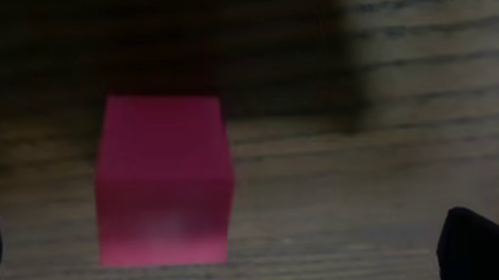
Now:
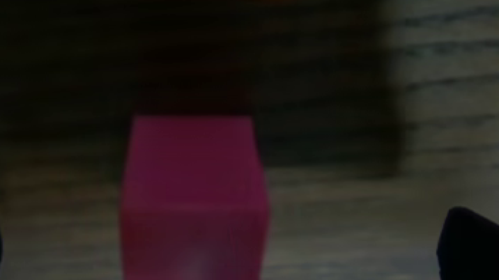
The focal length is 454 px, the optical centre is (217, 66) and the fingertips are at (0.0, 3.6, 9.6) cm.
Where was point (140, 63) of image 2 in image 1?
[113, 46]
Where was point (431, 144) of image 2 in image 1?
[385, 120]
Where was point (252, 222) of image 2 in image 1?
[219, 195]
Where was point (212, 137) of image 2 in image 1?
[181, 113]
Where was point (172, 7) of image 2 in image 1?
out of view
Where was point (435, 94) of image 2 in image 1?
[387, 74]
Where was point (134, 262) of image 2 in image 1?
[109, 233]
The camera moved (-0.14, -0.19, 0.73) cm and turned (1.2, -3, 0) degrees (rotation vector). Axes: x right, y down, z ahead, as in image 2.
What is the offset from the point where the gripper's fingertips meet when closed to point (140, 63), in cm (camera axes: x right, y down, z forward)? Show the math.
Match in image 1: (113, 46)
Lens distortion: small
Without the rotation = (113, 46) rotated by (-1.2, 3, 0) degrees = (138, 56)
Shift in y = 56 - 63 = -7 px, too small to triangulate
Depth ≈ 9.0 cm
Right of the camera = (x - centre x) * depth / focal length = (140 - 217) * 9.0 / 454 = -1.5 cm
Down from the camera = (y - centre y) * depth / focal length = (63 - 66) * 9.0 / 454 = -0.1 cm
From the fingertips = (right, down, depth) - fingertips = (-1.5, -0.1, 9.0) - (0.0, 3.6, 9.6) = (-1.5, -3.7, -0.6) cm
Between the fingers? no
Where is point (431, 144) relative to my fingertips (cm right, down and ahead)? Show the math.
Match in image 1: (385, 120)
Lens distortion: small
Without the rotation = (385, 120) rotated by (-1.2, 3, 0) degrees = (413, 131)
Shift in x = 413 - 431 = -18 px
Pixels from centre = 413 - 217 = 196 px
Depth = (focal length * move right - pixels from centre * move ahead) / shift = (454 * (-0.14) - 196 * 0.73) / (-18) = (-63.56 - 143.08) / (-18) = -206.64 / (-18) = 11.5 cm
Right of the camera = (x - centre x) * depth / focal length = (431 - 217) * 11.5 / 454 = 5.4 cm
Down from the camera = (y - centre y) * depth / focal length = (144 - 66) * 11.5 / 454 = 2.0 cm
From the fingertips = (right, down, depth) - fingertips = (5.4, 2.0, 11.5) - (0.0, 3.6, 9.6) = (5.4, -1.6, 1.9) cm
Between the fingers? no
